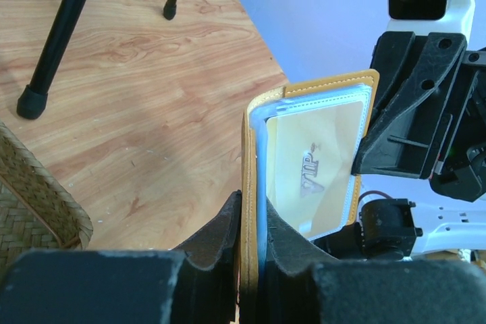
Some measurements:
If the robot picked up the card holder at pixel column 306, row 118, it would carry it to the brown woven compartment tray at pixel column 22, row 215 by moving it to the left in the frame.
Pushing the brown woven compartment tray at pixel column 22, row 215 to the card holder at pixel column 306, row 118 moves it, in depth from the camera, closer
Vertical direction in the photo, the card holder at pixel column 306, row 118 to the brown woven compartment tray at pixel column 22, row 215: down.
